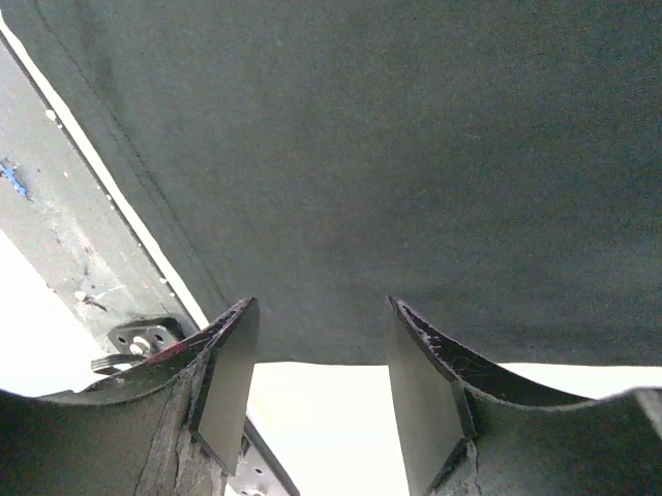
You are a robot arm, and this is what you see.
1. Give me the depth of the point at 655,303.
approximately 5.0 inches
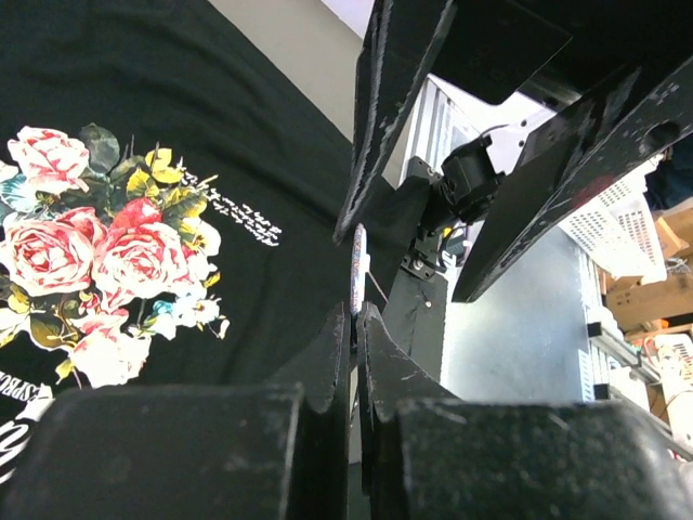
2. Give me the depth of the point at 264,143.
approximately 18.3 inches
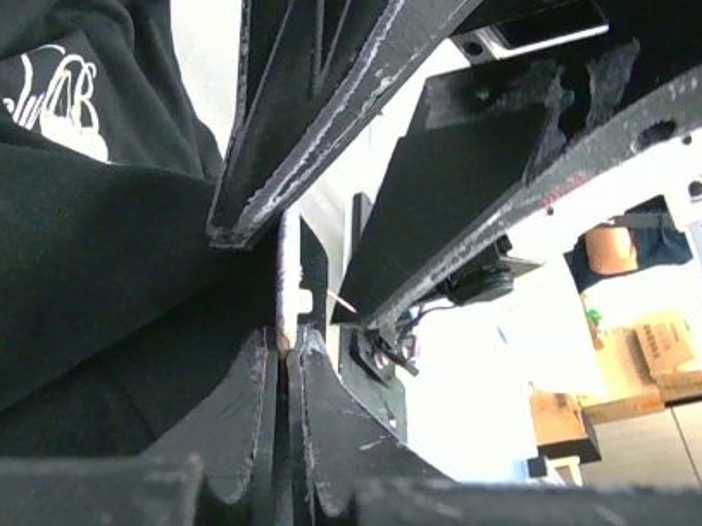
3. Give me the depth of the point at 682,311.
approximately 155.8 inches
